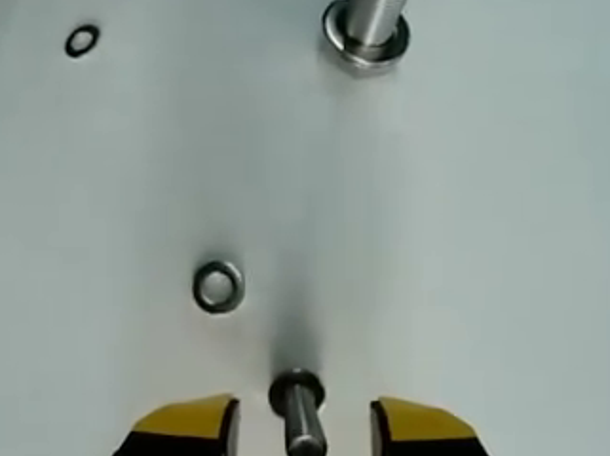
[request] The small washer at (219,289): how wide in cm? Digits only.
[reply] 2
